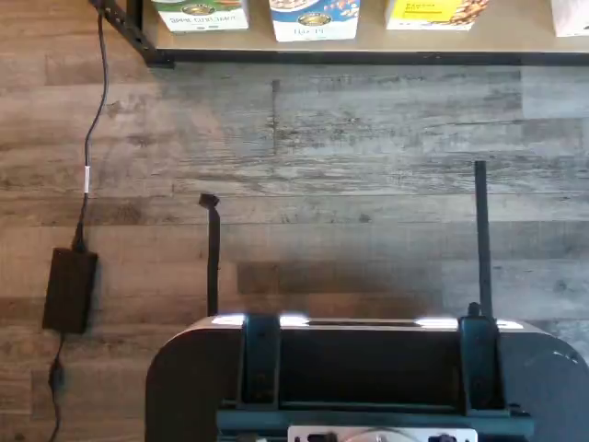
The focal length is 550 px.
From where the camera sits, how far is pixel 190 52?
90.7cm

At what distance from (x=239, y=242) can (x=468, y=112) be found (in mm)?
450

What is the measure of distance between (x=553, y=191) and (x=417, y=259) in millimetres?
252

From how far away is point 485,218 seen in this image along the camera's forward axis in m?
0.941

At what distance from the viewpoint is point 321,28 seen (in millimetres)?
825

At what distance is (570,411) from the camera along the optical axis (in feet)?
2.014

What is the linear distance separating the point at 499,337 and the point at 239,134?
56.3 cm

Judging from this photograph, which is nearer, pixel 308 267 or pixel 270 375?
pixel 270 375

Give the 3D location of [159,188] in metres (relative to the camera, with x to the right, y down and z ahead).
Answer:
(-0.249, -0.075, 0.971)

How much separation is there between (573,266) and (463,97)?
339 mm

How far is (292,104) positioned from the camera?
95.9 centimetres

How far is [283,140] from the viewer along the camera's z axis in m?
0.959

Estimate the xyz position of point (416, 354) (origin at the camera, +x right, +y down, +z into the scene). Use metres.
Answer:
(0.127, 0.138, 0.621)

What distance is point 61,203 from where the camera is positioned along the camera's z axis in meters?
0.980

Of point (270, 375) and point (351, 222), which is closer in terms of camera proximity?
point (270, 375)

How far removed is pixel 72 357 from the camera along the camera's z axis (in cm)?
97.8

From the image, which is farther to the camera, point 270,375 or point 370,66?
point 370,66

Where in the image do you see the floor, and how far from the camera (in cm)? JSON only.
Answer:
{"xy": [368, 138], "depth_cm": 95.2}
